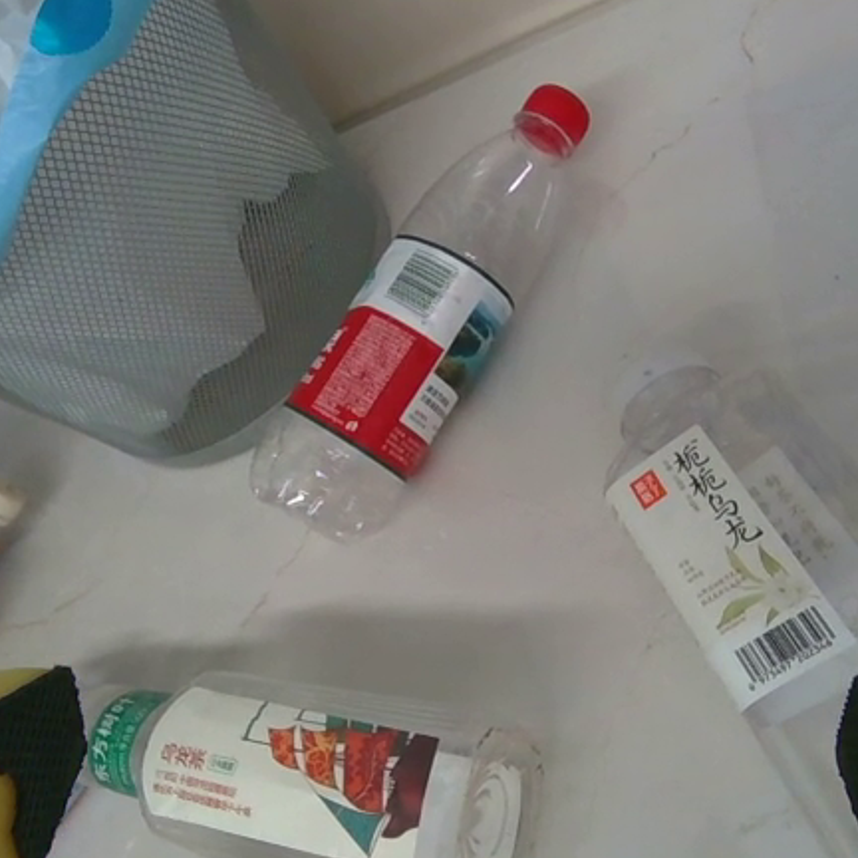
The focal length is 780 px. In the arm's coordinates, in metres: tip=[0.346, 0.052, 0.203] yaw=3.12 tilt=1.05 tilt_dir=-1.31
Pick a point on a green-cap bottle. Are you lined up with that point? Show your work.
Green-cap bottle: pixel (294, 769)
Where the gripper would land if lowered vertically: (721, 810)
Error right in the image ≈ -0.116 m
Error up in the image ≈ 0.010 m
Image right, in the arm's axes = (cos(yaw), sin(yaw)) = (cos(3.12), sin(3.12)) = (-1.000, 0.022)
Image up, in the arm's axes = (-sin(yaw), cos(yaw)) = (-0.022, -1.000)
Move = error right × image right + error up × image up = -0.116 × (-1.000, 0.022) + 0.010 × (-0.022, -1.000) = (0.116, -0.013) m
Goal = tip + move = (0.346, 0.052) + (0.116, -0.013) = (0.462, 0.039) m
Length of the move = √(0.116² + (-0.013)²) = 0.117 m
Lined up (within 0.02 m)? 0.117 ≥ 0.02, so no
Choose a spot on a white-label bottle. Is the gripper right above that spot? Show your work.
White-label bottle: pixel (741, 551)
Where the gripper would land if lowered vertically: (721, 810)
Error right in the image ≈ 0.025 m
Error up in the image ≈ 0.065 m
Image right, in the arm's axes = (cos(yaw), sin(yaw)) = (cos(3.12), sin(3.12)) = (-1.000, 0.022)
Image up, in the arm's axes = (-sin(yaw), cos(yaw)) = (-0.022, -1.000)
Move = error right × image right + error up × image up = 0.025 × (-1.000, 0.022) + 0.065 × (-0.022, -1.000) = (-0.026, -0.064) m
Goal = tip + move = (0.346, 0.052) + (-0.026, -0.064) = (0.320, -0.012) m
Length of the move = √((-0.026)² + (-0.064)²) = 0.069 m
Lined up (within 0.02 m)? 0.069 ≥ 0.02, so no
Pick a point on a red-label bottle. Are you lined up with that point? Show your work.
Red-label bottle: pixel (404, 332)
Where the gripper would land if lowered vertically: (721, 810)
Error right in the image ≈ -0.088 m
Error up in the image ≈ 0.175 m
Image right, in the arm's axes = (cos(yaw), sin(yaw)) = (cos(3.12), sin(3.12)) = (-1.000, 0.022)
Image up, in the arm's axes = (-sin(yaw), cos(yaw)) = (-0.022, -1.000)
Move = error right × image right + error up × image up = -0.088 × (-1.000, 0.022) + 0.175 × (-0.022, -1.000) = (0.084, -0.177) m
Goal = tip + move = (0.346, 0.052) + (0.084, -0.177) = (0.430, -0.125) m
Length of the move = √(0.084² + (-0.177)²) = 0.196 m
Lined up (within 0.02 m)? 0.196 ≥ 0.02, so no
